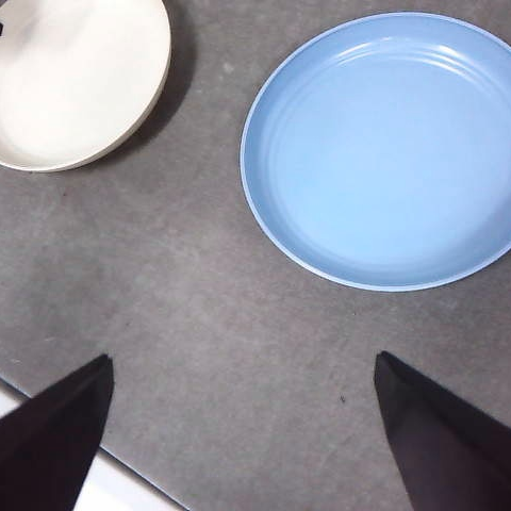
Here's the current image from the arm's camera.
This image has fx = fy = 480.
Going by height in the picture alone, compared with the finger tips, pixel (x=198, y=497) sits lower.
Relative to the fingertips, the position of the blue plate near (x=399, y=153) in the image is higher.
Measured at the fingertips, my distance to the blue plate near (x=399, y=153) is 26.2 centimeters.
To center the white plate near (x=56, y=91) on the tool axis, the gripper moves 16.8 centimeters left and 5.2 centimeters up.
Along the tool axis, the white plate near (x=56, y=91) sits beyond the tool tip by 35.2 centimeters.
